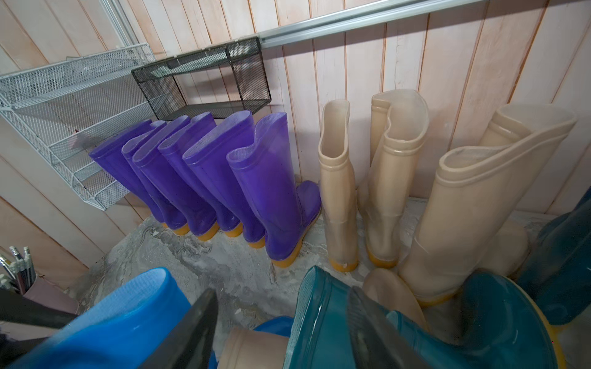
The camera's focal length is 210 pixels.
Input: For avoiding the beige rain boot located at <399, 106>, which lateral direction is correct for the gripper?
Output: left
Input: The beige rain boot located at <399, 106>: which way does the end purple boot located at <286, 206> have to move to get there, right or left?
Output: right
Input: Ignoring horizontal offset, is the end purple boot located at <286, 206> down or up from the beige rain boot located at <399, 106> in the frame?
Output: down
